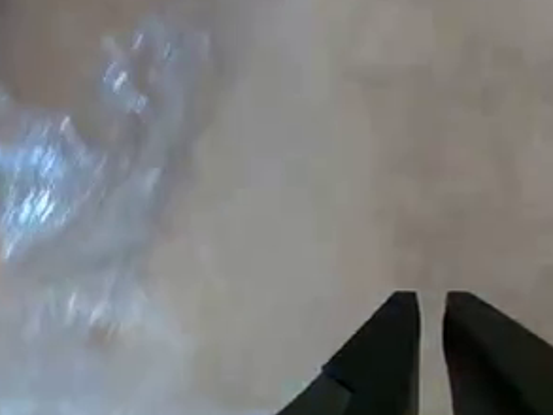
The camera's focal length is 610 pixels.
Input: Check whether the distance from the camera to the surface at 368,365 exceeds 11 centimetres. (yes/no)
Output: no
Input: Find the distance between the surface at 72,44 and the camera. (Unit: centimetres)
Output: 17.6 centimetres
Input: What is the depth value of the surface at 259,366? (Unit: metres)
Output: 0.162 metres
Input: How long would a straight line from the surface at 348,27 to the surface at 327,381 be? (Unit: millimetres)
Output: 114 millimetres
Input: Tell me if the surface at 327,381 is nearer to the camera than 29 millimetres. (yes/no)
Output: no
